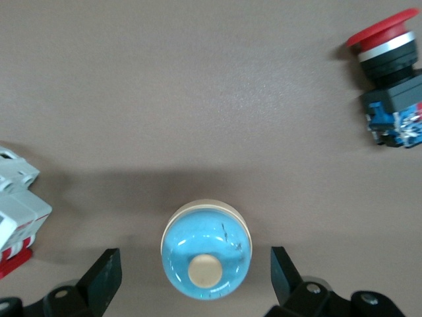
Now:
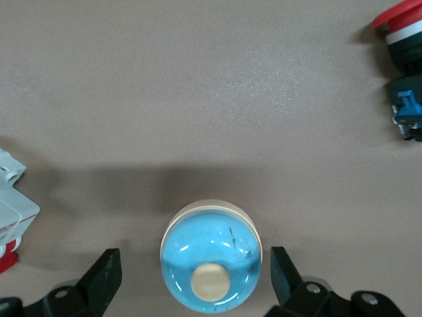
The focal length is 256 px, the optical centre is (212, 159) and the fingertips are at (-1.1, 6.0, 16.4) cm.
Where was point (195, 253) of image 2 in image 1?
[192, 246]
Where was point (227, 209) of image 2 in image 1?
[221, 207]
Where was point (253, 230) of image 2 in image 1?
[243, 226]
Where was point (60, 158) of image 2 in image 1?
[71, 163]
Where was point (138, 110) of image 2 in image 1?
[140, 120]
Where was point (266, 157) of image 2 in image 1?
[255, 161]
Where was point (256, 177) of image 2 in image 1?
[246, 179]
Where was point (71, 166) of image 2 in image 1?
[80, 170]
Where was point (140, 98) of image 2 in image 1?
[142, 109]
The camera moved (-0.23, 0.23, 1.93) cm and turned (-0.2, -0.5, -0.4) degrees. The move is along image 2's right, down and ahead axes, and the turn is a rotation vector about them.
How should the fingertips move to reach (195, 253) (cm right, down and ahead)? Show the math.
In image 1: (192, 246)
Lens distortion: small
Corrected for the turn = (192, 246) rotated by (0.2, 0.5, 0.4) degrees = (194, 245)
Shift in y = 245 - 253 = -8 px, too small to triangulate
Estimated depth ≈ 13.2 cm
Right of the camera = (x - centre x) * depth / focal length = (195 - 212) * 13.2 / 256 = -0.9 cm
Down from the camera = (y - centre y) * depth / focal length = (253 - 159) * 13.2 / 256 = 4.8 cm
From the fingertips = (right, down, depth) - fingertips = (-0.9, 4.8, 13.2) - (-1.1, 6.0, 16.4) = (0.2, -1.2, -3.2) cm
Is that point where the fingertips would close? maybe
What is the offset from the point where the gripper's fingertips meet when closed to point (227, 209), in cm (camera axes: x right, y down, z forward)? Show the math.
In image 1: (221, 207)
Lens distortion: small
Corrected for the turn = (221, 207) rotated by (0.2, 0.5, 0.4) degrees = (223, 206)
Shift in x = 223 - 227 = -4 px, too small to triangulate
Estimated depth ≈ 15.5 cm
Right of the camera = (x - centre x) * depth / focal length = (227 - 212) * 15.5 / 256 = 0.9 cm
Down from the camera = (y - centre y) * depth / focal length = (209 - 159) * 15.5 / 256 = 3.0 cm
From the fingertips = (right, down, depth) - fingertips = (0.9, 3.0, 15.5) - (-1.1, 6.0, 16.4) = (2.0, -3.0, -0.9) cm
Is that point where the fingertips would close? no
